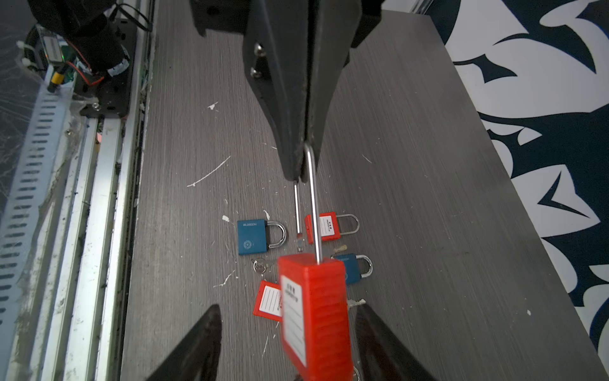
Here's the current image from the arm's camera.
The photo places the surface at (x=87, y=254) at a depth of 0.264m.
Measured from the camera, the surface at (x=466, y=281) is 0.356m away.
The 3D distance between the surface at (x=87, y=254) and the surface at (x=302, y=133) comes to 0.317m.
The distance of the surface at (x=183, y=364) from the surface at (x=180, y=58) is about 0.469m.
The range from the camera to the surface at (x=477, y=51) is 0.528m.
